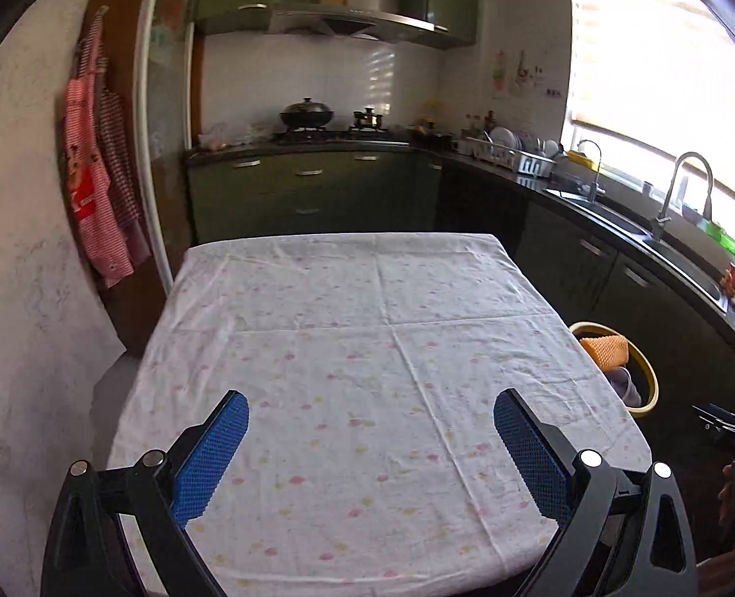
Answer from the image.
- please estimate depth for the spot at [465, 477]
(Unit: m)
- Roughly 0.214 metres
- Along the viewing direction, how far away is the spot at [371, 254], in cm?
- Roughly 52.5 centimetres
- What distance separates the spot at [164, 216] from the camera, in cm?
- Roughly 97.4 centimetres
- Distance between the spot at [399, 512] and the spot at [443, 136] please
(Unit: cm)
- Roughly 196.3 centimetres
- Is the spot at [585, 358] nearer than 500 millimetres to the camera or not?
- Yep
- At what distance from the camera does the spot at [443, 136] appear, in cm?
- Roughly 168.3 centimetres
